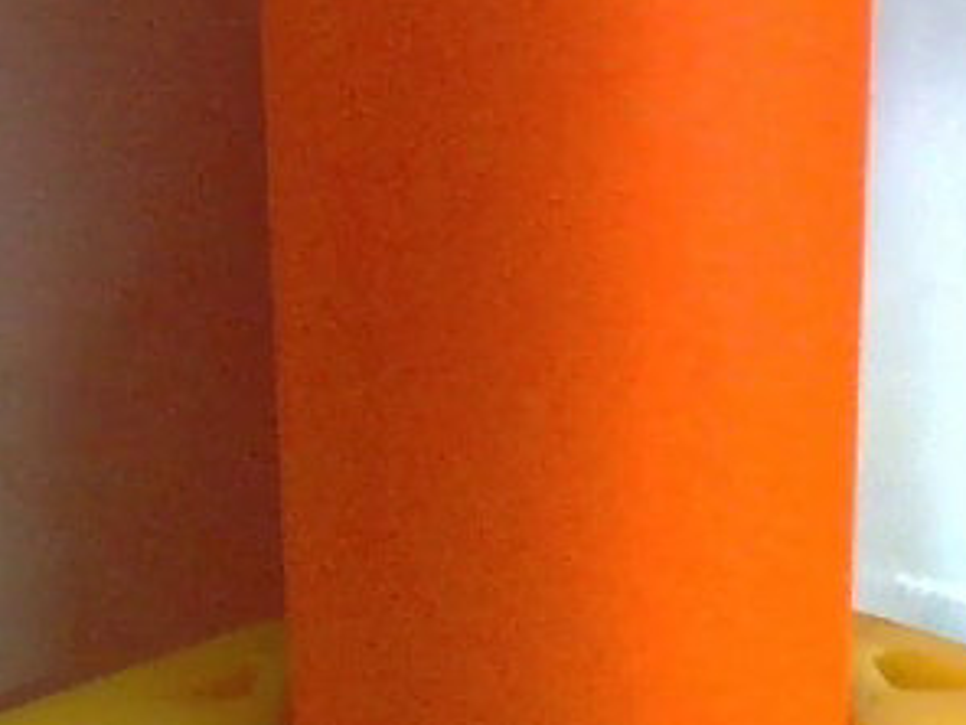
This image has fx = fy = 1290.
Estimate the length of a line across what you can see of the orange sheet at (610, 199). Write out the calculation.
True size ≈ 2.8 cm
Opposite edges: (272, 199), (859, 199)
Size in the image = 859 − 272 = 587 px
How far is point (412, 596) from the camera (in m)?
0.058
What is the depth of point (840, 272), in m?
0.062
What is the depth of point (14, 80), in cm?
8.8
